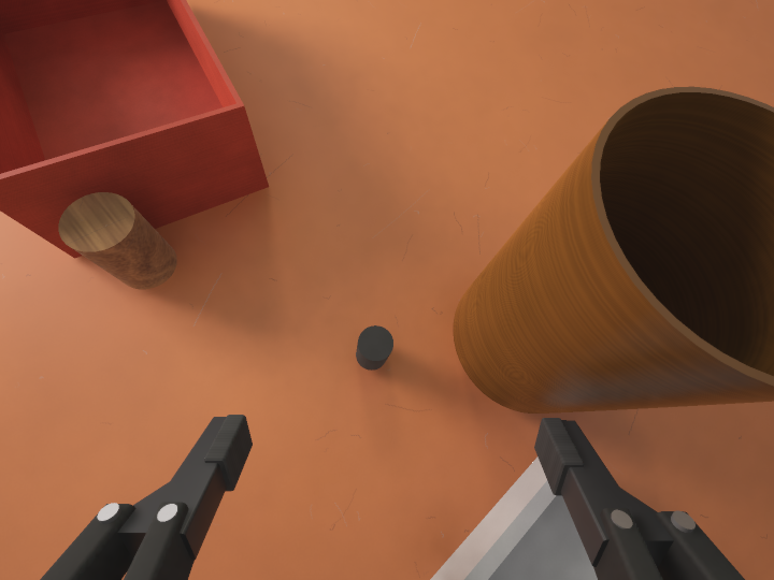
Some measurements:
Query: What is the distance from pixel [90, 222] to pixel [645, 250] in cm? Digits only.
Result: 24
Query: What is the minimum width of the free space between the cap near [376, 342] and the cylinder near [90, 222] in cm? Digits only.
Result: 10
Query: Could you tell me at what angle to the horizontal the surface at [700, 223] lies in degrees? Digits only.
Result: 90
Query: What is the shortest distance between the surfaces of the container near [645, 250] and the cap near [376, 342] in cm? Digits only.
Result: 4
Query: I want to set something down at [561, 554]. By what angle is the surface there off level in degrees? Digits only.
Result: 0
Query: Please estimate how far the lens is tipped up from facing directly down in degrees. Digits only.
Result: 22
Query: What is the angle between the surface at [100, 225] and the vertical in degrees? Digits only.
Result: 90
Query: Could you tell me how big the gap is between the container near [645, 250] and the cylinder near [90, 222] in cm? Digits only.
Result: 15
